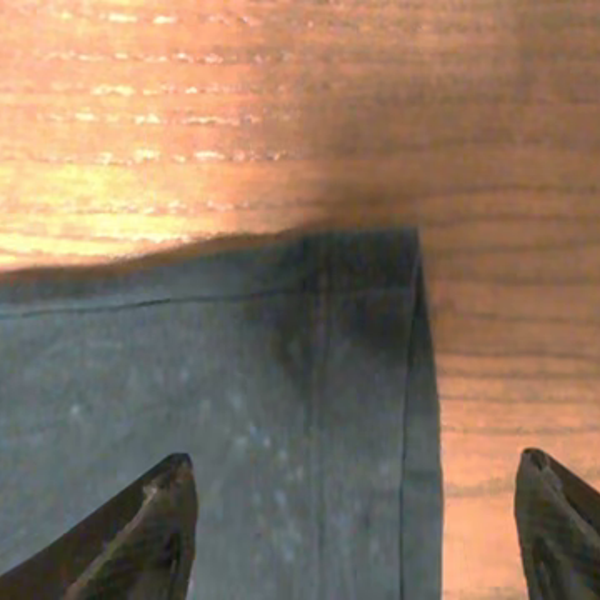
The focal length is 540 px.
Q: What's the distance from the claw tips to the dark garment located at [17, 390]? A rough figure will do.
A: 9 cm.
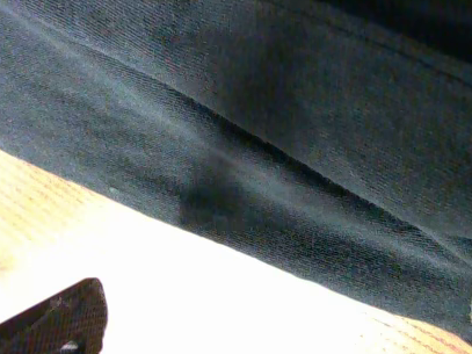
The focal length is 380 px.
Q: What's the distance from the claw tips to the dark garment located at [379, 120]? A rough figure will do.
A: 5 cm.
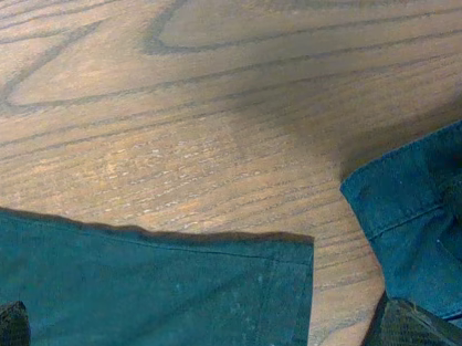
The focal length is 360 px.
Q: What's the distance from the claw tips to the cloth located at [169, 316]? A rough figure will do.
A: 16 cm.
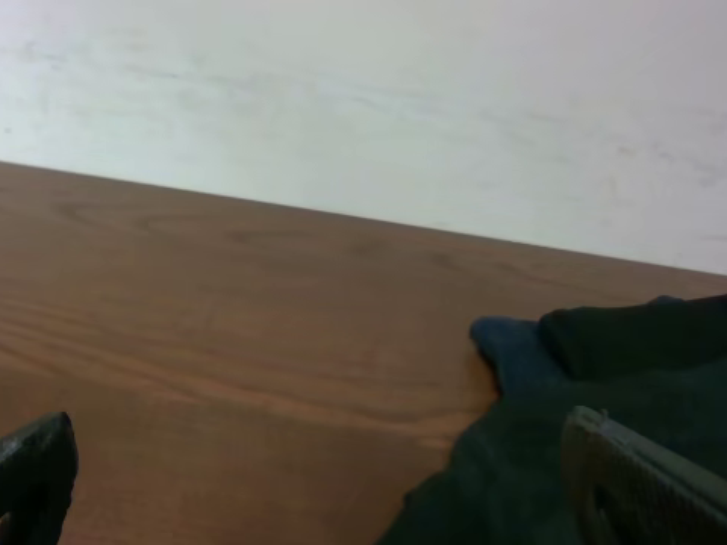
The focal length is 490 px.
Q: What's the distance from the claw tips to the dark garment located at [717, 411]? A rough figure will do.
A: 32 cm.
